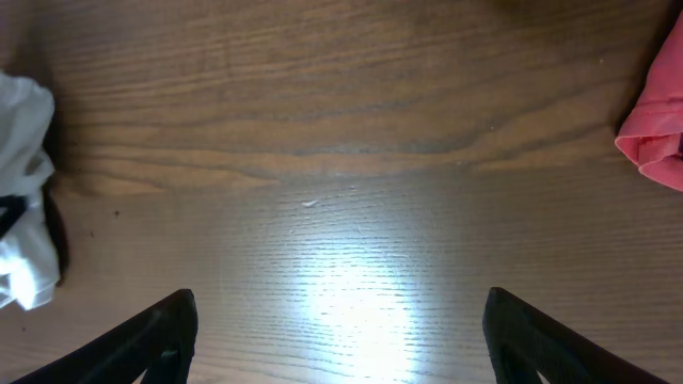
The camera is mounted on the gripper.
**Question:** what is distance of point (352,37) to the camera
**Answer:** 23.2 centimetres

